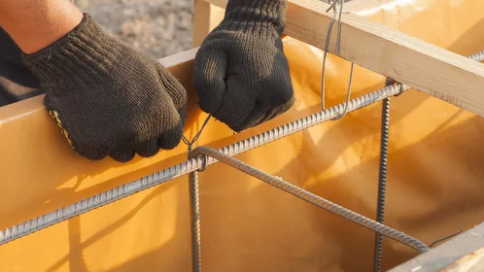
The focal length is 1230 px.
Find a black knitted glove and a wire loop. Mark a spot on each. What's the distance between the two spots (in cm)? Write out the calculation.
Black knitted glove: pixel (109, 95), depth ≈ 123.3 cm
Wire loop: pixel (337, 13), depth ≈ 137.1 cm
Offset in the image plane ≈ 26.4 cm
Depth offset = 137.1 − 123.3 = 13.8 cm
Total distance = √(offset in the image plane² + depth offset²) = √(26.4² + 13.8²) = 29.8 cm
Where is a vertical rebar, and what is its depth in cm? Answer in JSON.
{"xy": [381, 184], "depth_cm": 148.2}
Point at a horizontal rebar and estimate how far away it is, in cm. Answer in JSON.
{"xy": [313, 199], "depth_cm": 127.5}
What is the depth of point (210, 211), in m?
1.456
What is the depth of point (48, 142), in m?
1.269
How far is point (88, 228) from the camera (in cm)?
135.8
